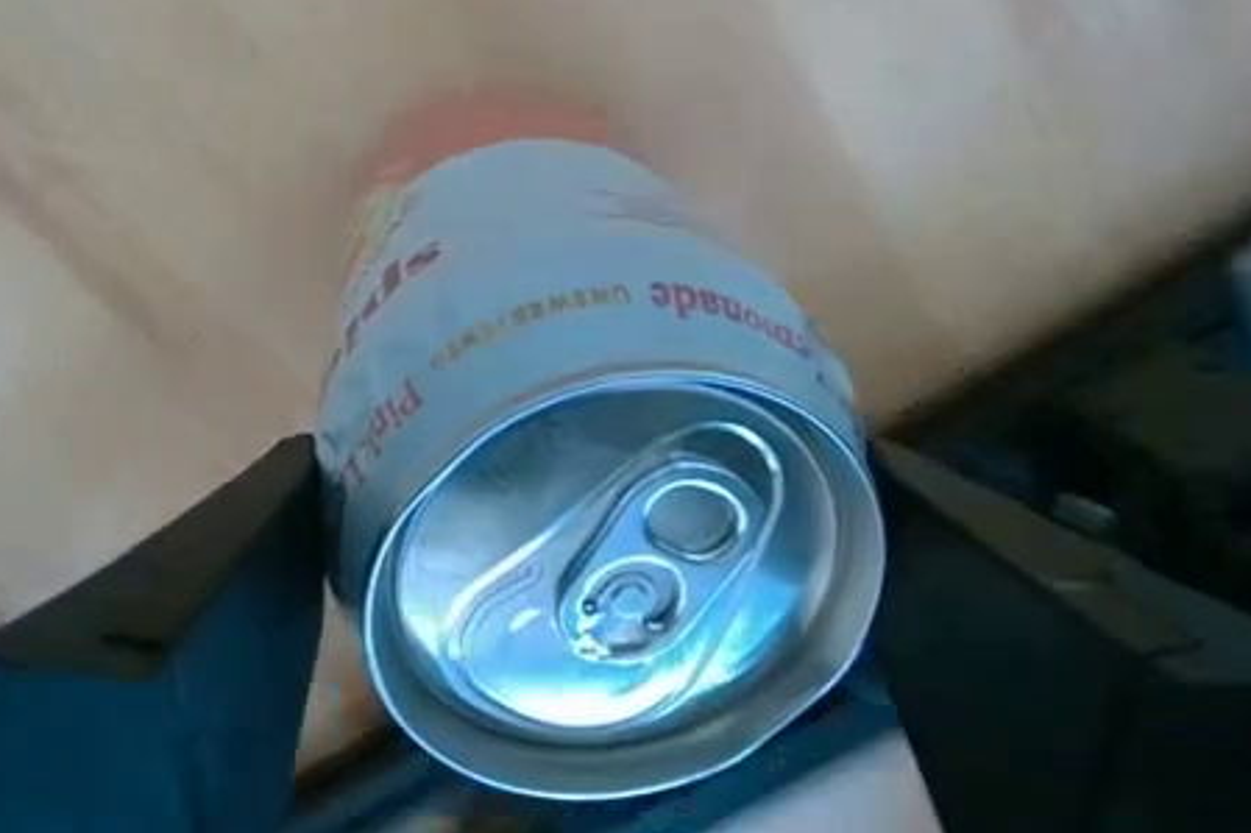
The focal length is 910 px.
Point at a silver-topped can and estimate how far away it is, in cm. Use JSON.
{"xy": [608, 527], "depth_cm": 9.4}
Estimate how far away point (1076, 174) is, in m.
0.201
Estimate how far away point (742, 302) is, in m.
0.095
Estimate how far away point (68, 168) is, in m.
0.192
